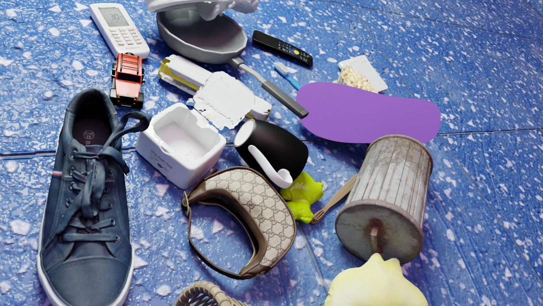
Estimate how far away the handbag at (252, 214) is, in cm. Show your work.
Edges: (201, 179), (270, 269)
Actual span ≈ 16.0 cm
Span in pixels = √((270 − 201)² + (269 − 179)²) = 113 px
Focal length ≈ 390 px
Depth = focal length × actual span / span in pixels = 390 × 16.0 / 113 = 55.2 cm
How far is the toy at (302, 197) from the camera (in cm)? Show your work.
Edges: (319, 181), (296, 219)
Actual span ≈ 7.3 cm
Span in pixels = √((319 − 296)² + (219 − 181)²) = 44 px
Depth = focal length × actual span / span in pixels = 390 × 7.3 / 44 = 64.7 cm
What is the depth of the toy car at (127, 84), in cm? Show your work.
Edges: (129, 54), (126, 106)
Actual span ≈ 8.4 cm
Span in pixels = √((129 − 126)² + (106 − 54)²) = 52 px
Depth = focal length × actual span / span in pixels = 390 × 8.4 / 52 = 63.0 cm
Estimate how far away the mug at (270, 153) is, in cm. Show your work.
Edges: (240, 127), (302, 171)
Actual span ≈ 11.7 cm
Span in pixels = √((302 − 240)² + (171 − 127)²) = 76 px
Depth = focal length × actual span / span in pixels = 390 × 11.7 / 76 = 60.0 cm
